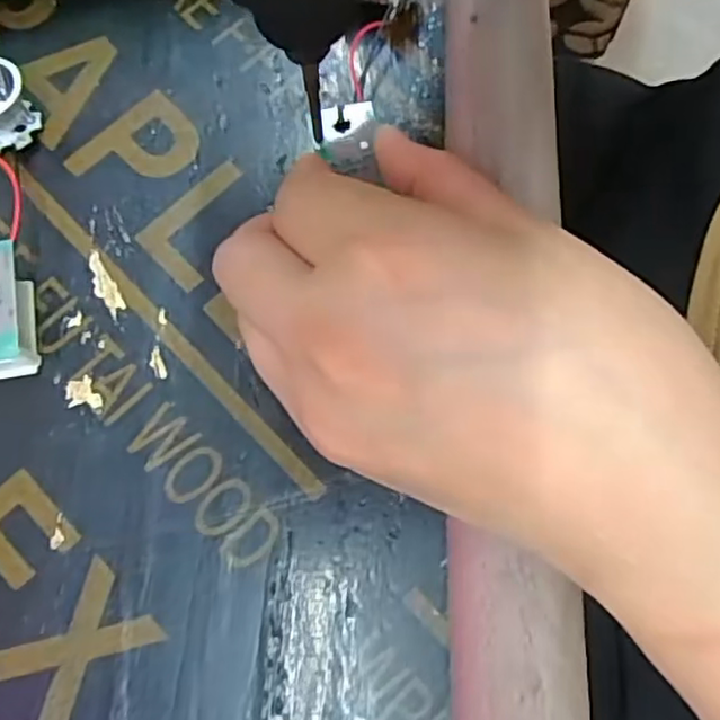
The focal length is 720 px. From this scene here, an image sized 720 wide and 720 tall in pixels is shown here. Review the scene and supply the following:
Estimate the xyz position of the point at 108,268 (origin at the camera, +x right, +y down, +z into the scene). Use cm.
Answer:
(-7.2, -2.6, 20.8)

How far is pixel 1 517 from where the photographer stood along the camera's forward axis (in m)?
0.194

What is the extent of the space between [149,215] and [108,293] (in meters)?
0.026

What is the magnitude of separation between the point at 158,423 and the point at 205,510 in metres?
0.027

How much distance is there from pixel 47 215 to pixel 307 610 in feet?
0.435

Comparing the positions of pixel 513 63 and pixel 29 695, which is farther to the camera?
pixel 513 63

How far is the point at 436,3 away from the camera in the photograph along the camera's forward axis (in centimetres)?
22.3

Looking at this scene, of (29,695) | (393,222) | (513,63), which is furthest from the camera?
(513,63)

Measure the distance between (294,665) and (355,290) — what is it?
10.5 cm

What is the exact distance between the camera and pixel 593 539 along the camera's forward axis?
0.150 meters

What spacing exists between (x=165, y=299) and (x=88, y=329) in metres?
0.022

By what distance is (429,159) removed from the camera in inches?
7.22

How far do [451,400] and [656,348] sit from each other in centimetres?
4.2

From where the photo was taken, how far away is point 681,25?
108.8cm

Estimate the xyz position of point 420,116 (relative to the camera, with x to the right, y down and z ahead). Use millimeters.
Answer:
(19, -75, 216)

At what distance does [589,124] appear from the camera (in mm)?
364

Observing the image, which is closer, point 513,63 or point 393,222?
point 393,222

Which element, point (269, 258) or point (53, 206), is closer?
point (269, 258)

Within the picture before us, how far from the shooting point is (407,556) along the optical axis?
0.628 ft

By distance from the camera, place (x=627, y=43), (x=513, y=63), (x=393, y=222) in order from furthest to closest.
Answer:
(x=627, y=43) > (x=513, y=63) > (x=393, y=222)

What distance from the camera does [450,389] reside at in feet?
0.450

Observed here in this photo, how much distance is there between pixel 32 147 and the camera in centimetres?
21.3

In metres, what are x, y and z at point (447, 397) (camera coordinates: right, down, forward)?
(0.017, 0.007, 0.138)
